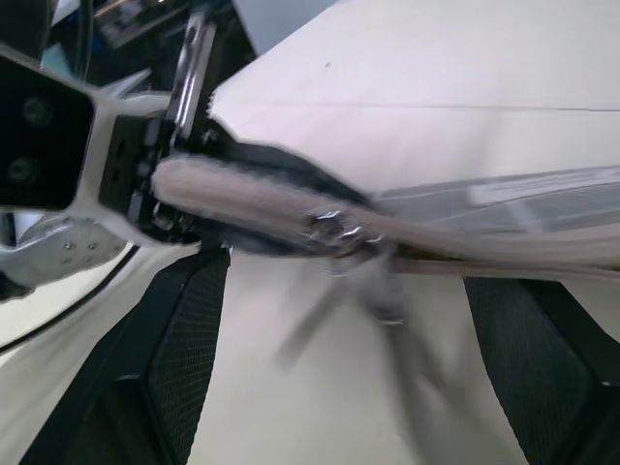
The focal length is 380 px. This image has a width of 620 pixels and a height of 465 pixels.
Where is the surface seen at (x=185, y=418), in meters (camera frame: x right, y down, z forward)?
(-0.021, 0.033, 0.068)

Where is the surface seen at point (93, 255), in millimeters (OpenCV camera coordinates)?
(-133, 15, 238)

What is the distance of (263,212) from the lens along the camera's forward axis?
7.8 centimetres

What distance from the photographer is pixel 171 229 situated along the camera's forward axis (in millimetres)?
137

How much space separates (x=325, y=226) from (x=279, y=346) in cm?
11.4

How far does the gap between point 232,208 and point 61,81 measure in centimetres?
6.9

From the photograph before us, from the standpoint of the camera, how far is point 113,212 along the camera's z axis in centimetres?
12.7

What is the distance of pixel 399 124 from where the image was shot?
0.292 m

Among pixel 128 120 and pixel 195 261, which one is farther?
pixel 128 120

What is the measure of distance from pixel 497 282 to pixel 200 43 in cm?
11.8

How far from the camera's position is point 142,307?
0.067 m

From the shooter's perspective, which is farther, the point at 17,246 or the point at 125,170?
the point at 17,246

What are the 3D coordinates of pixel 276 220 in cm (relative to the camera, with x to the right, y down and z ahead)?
(-0.6, -0.2, 7.8)

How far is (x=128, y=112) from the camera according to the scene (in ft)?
0.406

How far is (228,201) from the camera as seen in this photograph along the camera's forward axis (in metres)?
0.081

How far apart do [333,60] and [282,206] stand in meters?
0.445

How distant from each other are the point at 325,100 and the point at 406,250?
1.139 ft

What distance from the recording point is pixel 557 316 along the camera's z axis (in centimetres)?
6.4

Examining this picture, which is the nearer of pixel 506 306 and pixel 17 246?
pixel 506 306

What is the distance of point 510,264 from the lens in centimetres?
7.1

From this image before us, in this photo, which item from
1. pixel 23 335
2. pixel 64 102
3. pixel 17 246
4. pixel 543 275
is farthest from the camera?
pixel 23 335

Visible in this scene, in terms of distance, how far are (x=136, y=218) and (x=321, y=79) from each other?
362 millimetres

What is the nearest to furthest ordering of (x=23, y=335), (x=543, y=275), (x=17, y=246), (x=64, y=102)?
(x=543, y=275), (x=64, y=102), (x=17, y=246), (x=23, y=335)
